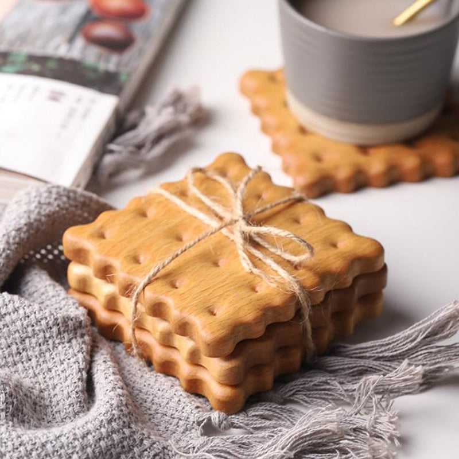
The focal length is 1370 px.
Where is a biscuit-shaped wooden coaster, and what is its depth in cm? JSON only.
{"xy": [217, 261], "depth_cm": 56.1}
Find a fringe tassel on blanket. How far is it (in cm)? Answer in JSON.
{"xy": [151, 134], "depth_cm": 68.2}
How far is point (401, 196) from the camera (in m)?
0.66
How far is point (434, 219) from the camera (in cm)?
64.4
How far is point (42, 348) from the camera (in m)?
0.56
